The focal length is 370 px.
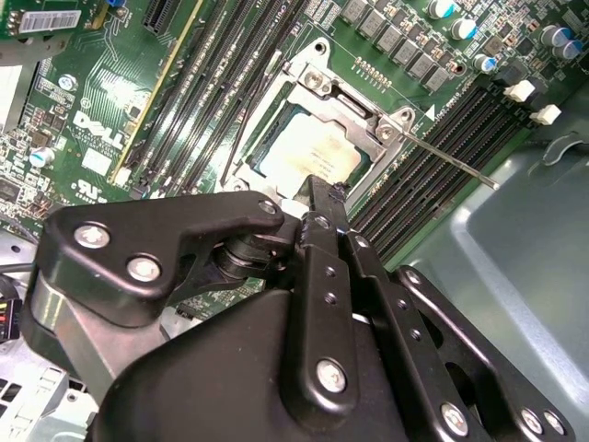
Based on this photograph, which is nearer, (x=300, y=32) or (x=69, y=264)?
(x=69, y=264)

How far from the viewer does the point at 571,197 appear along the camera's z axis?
0.164m

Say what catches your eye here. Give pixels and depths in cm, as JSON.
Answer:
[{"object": "thin metal lever", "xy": [455, 162], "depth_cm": 17.1}]

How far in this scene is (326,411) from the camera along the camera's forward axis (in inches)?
2.27

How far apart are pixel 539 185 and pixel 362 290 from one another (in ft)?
0.445

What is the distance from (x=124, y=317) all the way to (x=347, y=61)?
0.506ft

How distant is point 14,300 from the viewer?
21.1cm

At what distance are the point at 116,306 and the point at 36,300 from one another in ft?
0.063

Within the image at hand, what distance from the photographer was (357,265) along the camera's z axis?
11.2 centimetres

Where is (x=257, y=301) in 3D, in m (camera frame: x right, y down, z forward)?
(-0.008, 0.018, 0.081)

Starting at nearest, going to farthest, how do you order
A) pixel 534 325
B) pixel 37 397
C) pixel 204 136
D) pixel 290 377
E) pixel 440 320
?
1. pixel 290 377
2. pixel 440 320
3. pixel 534 325
4. pixel 204 136
5. pixel 37 397

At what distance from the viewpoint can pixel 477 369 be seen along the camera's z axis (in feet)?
0.318

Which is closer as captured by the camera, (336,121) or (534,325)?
(534,325)

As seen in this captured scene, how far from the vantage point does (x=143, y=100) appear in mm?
183

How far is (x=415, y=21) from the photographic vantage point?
166 mm

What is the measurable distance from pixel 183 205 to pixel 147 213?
0.012 metres

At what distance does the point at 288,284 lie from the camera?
103mm

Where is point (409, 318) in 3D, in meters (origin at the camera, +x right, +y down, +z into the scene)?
(0.029, 0.025, 0.091)
